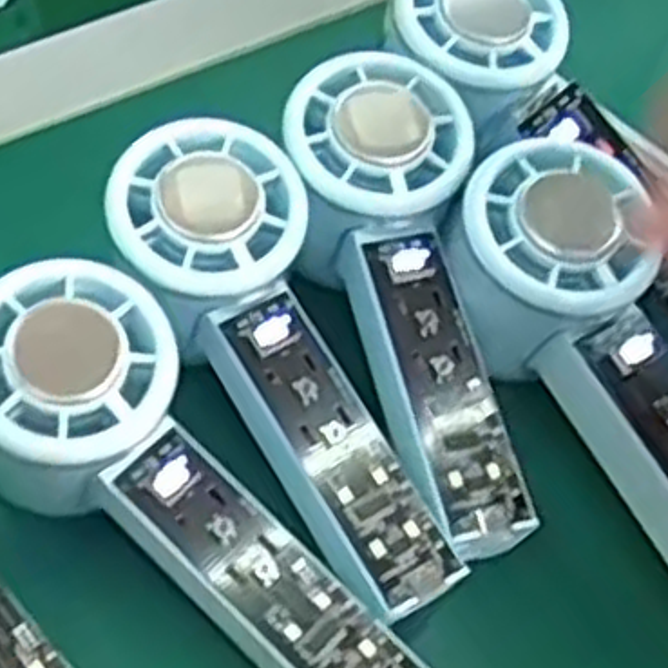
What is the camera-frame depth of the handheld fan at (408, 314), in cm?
34.6
